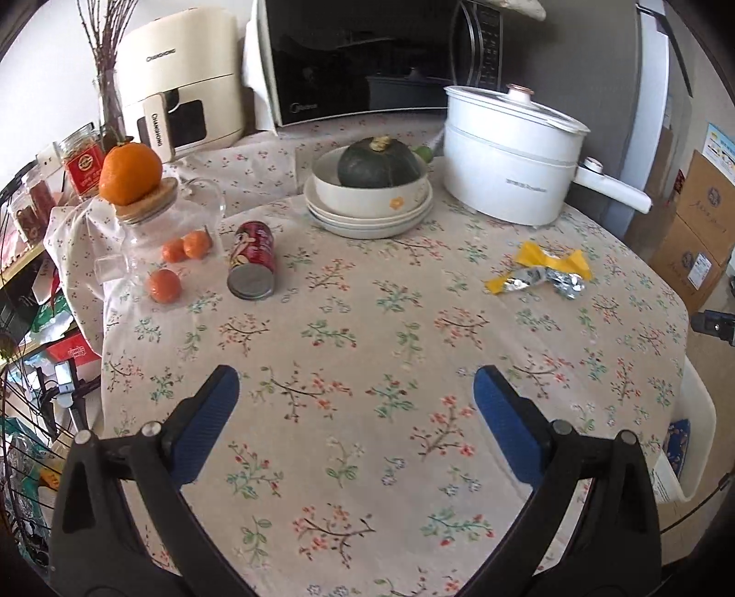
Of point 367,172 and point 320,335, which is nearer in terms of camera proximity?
point 320,335

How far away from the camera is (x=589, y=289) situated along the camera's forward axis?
275 mm

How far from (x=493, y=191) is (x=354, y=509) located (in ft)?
1.281

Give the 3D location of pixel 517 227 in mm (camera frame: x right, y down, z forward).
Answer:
(241, -91, 363)

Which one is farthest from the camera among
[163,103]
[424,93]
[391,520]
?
[424,93]

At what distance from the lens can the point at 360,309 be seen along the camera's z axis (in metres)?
0.277

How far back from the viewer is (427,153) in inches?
15.25

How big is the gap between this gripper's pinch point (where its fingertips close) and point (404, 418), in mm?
102

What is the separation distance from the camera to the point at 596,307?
0.254 m

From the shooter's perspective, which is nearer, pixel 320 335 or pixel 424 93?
pixel 320 335

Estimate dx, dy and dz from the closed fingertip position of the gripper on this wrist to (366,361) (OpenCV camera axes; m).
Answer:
(0.010, 0.027, 0.107)

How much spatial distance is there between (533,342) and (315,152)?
0.417 m

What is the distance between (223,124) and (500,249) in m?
0.486

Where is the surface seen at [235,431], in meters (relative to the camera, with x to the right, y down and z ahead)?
(-0.096, 0.115, 0.192)

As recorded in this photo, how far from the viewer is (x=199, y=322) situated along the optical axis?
269mm

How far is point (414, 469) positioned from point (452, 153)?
1.297 ft

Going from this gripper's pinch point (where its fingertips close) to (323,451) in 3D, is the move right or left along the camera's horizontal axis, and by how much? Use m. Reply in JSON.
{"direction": "left", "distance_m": 0.024}

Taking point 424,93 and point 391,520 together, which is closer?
point 391,520

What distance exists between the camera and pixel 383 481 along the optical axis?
166mm

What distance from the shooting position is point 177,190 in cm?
25.5

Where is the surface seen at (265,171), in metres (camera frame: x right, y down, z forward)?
(-0.149, -0.194, 0.422)

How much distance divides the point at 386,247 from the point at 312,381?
7.15 inches

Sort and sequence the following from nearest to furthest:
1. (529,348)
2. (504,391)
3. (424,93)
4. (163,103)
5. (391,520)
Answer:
(504,391) < (391,520) < (529,348) < (163,103) < (424,93)

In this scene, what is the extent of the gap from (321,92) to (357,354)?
36.6 centimetres

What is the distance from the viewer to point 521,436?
6.6 centimetres

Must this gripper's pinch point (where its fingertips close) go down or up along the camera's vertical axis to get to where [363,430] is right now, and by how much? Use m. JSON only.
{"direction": "down", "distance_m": 0.072}

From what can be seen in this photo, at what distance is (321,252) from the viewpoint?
0.343 m
